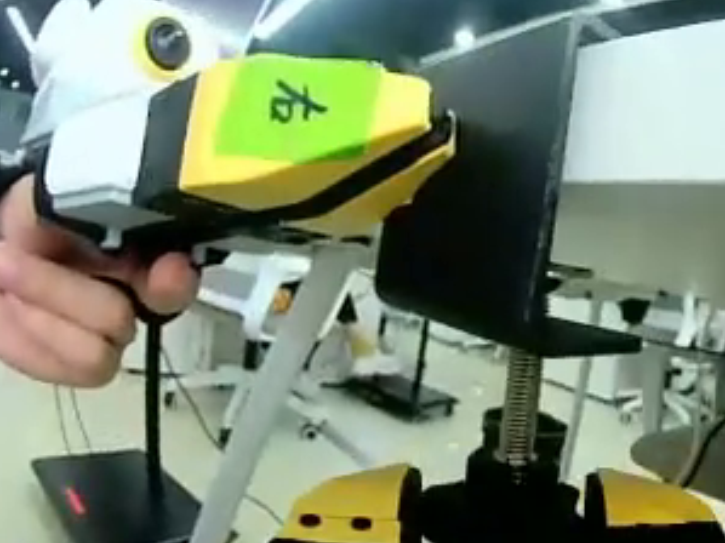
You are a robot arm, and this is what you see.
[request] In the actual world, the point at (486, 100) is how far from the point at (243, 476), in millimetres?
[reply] 806
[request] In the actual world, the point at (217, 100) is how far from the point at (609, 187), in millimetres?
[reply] 73
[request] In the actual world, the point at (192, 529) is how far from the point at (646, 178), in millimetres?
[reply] 1052
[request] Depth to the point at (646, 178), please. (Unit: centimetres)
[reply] 6.1
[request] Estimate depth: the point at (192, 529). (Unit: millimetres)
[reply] 886
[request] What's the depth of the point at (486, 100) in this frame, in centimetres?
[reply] 8.5
